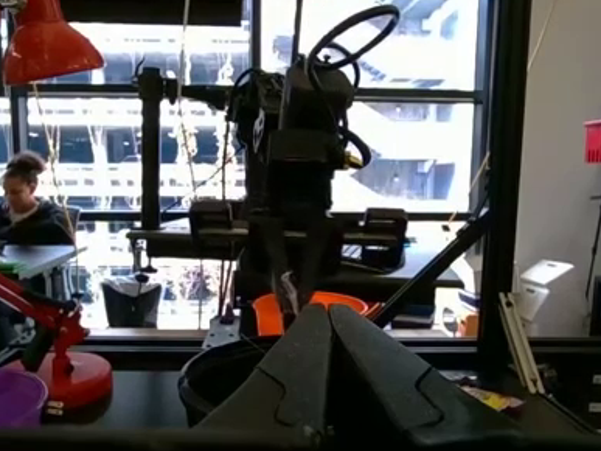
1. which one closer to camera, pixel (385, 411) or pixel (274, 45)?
Pixel (385, 411).
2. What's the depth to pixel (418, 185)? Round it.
Around 355 cm.
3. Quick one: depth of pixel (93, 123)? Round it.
Around 329 cm.
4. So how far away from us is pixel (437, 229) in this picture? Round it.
Around 356 cm.
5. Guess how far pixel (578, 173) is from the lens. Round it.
Around 320 cm.
